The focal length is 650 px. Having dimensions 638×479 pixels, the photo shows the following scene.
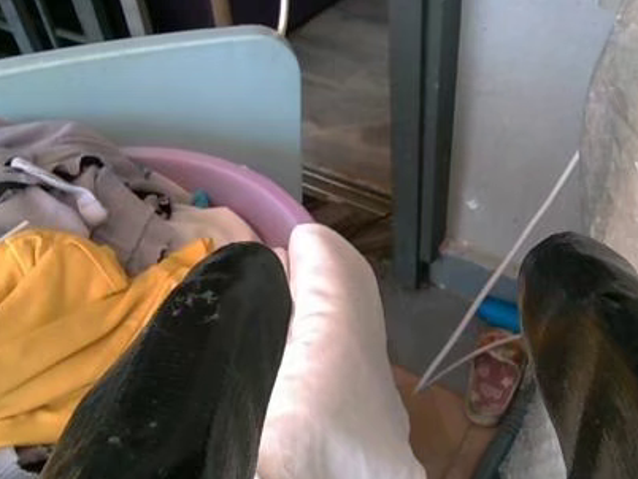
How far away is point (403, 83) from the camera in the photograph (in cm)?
87.4

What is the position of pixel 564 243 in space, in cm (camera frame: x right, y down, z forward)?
(3.9, 0.1, 10.0)

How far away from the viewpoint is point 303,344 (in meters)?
0.348

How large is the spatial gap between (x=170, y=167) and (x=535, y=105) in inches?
21.44

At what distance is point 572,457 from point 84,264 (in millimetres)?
307

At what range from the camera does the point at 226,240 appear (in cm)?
44.2

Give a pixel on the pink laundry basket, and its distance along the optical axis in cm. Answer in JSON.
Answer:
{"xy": [224, 183], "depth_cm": 47.0}

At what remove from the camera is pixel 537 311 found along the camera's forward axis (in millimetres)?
97

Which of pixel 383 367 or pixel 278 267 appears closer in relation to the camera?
pixel 278 267

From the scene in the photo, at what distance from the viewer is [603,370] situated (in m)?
0.072

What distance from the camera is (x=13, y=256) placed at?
34.0cm

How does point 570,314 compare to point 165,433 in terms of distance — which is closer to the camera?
point 165,433

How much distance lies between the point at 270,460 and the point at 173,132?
30.8cm

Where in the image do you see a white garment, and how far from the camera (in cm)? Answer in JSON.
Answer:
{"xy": [338, 395], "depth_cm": 33.5}

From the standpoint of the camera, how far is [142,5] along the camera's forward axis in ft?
4.240

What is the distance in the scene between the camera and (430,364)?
3.293 feet

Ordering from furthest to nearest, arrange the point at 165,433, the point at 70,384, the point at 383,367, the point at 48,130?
the point at 48,130 → the point at 383,367 → the point at 70,384 → the point at 165,433

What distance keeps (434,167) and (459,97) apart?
10.5 centimetres

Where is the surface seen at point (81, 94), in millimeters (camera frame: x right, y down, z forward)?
(-179, -110, 496)
